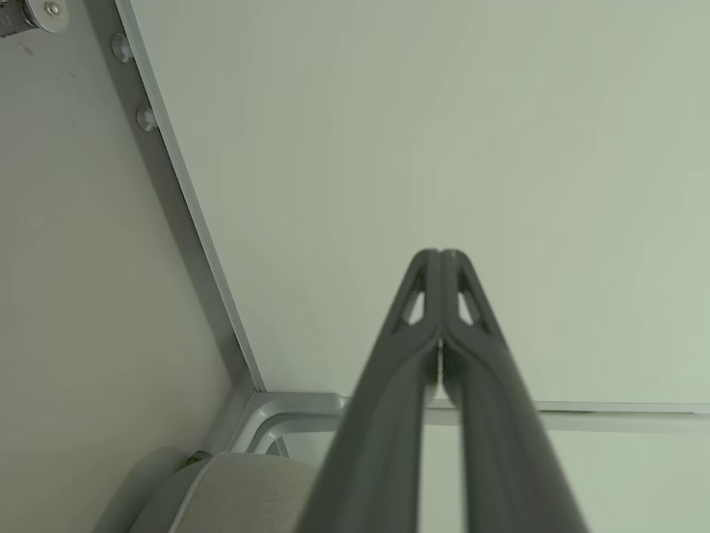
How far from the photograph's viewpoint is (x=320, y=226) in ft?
2.397

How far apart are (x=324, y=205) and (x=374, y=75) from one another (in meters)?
0.208

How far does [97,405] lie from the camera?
690 mm

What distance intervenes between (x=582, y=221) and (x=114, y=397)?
707 mm

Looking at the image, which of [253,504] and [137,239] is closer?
[253,504]

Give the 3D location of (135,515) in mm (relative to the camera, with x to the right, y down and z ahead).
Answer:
(-322, 369, 759)

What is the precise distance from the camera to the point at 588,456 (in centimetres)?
87.5

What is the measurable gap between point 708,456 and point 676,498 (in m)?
0.151

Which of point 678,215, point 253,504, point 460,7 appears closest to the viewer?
point 460,7

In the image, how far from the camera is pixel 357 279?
0.774 meters

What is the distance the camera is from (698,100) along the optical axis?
48.8 cm

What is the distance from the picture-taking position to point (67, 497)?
64.4 centimetres

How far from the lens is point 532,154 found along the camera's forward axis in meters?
0.584

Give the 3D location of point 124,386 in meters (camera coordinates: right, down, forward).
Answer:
(-0.327, 0.172, 0.735)

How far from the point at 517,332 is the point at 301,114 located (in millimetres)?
485

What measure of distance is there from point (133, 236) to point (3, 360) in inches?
9.48

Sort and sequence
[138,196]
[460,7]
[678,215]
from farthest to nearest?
1. [138,196]
2. [678,215]
3. [460,7]

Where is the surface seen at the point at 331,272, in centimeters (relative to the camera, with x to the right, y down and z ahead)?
(-3.4, 0.8, 77.5)

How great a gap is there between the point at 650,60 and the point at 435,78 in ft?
0.829

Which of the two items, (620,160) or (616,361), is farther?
(616,361)

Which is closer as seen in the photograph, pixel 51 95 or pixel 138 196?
pixel 51 95

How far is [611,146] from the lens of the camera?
549 mm

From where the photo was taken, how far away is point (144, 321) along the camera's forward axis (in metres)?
0.770
